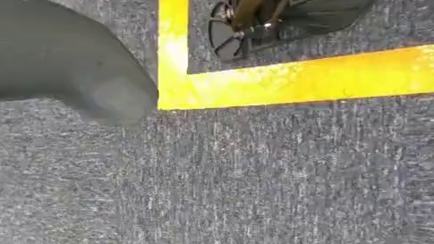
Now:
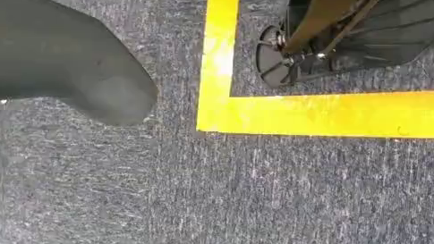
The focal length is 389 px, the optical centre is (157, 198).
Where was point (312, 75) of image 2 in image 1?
[262, 46]
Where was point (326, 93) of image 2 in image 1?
[276, 63]
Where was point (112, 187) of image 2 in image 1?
[80, 173]
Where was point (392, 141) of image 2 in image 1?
[339, 103]
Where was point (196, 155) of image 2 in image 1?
[159, 133]
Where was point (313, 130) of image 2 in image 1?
[267, 99]
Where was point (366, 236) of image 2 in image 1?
[323, 194]
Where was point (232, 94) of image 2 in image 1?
[189, 71]
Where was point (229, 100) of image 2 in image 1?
[187, 78]
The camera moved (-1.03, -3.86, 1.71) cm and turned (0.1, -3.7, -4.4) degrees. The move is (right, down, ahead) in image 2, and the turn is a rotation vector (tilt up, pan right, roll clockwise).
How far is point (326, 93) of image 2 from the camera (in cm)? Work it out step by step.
Same point in image 1: (276, 63)
Lens distortion: small
With the camera's turn undone = (276, 63) rotated by (-0.1, 3.7, 4.4) degrees = (314, 71)
Disparity in y = 71 − 93 = -22 px
Pixels from centre = 71 − 198 = -127 px
Depth = (focal length × move down − pixels from centre × move ahead) ÷ disparity = (389 × (-3.86) − (-127) × 1.71) ÷ (-22) = (-1501.54 − (-217.17)) ÷ (-22) = -1284.37 ÷ (-22) = 58.4 cm
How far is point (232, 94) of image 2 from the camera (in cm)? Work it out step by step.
Same point in image 1: (189, 71)
Lens distortion: small
With the camera's turn undone = (189, 71) rotated by (-0.1, 3.7, 4.4) degrees = (224, 75)
Disparity in y = 75 − 94 = -19 px
Pixels from centre = 75 − 198 = -123 px
Depth = (focal length × move down − pixels from centre × move ahead) ÷ disparity = (389 × (-3.86) − (-123) × 1.71) ÷ (-19) = (-1501.54 − (-210.33)) ÷ (-19) = -1291.21 ÷ (-19) = 68.0 cm
